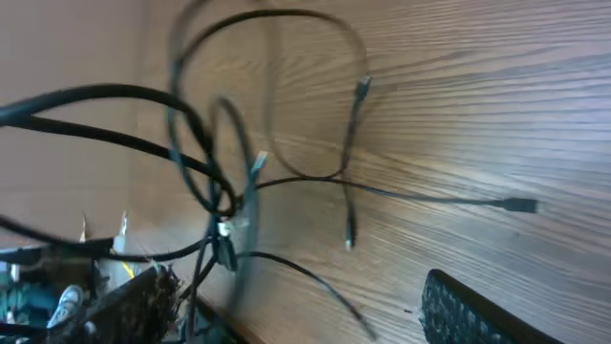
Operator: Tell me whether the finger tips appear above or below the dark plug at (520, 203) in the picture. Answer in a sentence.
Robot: In the picture, the finger tips are below the dark plug at (520, 203).
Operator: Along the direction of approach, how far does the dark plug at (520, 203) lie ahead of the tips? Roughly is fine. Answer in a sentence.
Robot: The gripper's remaining advance to be level with the dark plug at (520, 203) is 18 centimetres.
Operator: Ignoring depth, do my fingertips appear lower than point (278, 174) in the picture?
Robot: Yes.
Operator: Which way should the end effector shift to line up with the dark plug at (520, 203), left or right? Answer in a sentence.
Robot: With the gripper as reference, the dark plug at (520, 203) sits to the right.
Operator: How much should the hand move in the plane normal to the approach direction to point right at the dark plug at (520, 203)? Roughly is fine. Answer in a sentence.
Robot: To center the dark plug at (520, 203) on the tool axis, the gripper moves 20 centimetres to the right and 8 centimetres down.
